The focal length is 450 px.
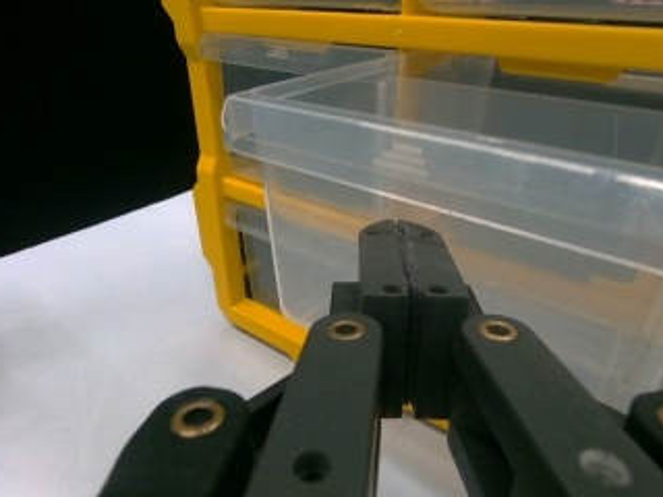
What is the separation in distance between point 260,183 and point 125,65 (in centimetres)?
69.7

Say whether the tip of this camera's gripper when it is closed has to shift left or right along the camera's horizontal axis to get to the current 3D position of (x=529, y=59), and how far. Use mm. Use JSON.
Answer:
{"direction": "right", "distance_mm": 55}

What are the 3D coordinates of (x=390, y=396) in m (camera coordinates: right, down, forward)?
(0.012, 0.029, 0.087)

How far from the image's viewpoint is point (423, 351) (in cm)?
8.4

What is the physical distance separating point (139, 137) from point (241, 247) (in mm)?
670

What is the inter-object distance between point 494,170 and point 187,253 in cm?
39.5

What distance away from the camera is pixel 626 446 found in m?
0.049

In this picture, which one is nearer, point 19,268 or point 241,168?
point 241,168

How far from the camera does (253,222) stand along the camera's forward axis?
0.931 ft

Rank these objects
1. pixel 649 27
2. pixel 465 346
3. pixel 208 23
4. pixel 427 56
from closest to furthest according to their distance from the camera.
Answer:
pixel 465 346, pixel 649 27, pixel 427 56, pixel 208 23

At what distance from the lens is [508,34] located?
0.157 metres

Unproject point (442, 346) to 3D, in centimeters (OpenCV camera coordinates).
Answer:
(2.1, 1.8, 8.3)

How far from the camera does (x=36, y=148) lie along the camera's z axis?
76.8cm

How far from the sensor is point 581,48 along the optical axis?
0.145 m

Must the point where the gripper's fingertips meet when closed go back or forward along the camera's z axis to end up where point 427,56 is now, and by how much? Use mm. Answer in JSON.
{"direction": "forward", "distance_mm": 77}

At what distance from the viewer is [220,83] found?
263 millimetres

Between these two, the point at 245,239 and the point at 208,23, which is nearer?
the point at 208,23

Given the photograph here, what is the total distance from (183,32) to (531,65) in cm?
18.6

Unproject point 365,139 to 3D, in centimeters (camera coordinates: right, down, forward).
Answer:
(1.0, -3.0, 12.3)

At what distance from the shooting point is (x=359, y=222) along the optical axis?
16.5 cm

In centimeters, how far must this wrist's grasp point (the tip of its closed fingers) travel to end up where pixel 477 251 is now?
3.7

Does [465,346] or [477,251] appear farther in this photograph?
[477,251]

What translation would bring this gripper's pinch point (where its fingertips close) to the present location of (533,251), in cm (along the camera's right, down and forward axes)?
(3.8, -0.6, 0.5)

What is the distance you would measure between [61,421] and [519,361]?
29.5 cm

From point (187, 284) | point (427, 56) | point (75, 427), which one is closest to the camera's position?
point (427, 56)

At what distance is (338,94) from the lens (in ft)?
0.628

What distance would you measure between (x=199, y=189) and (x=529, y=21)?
0.700ft
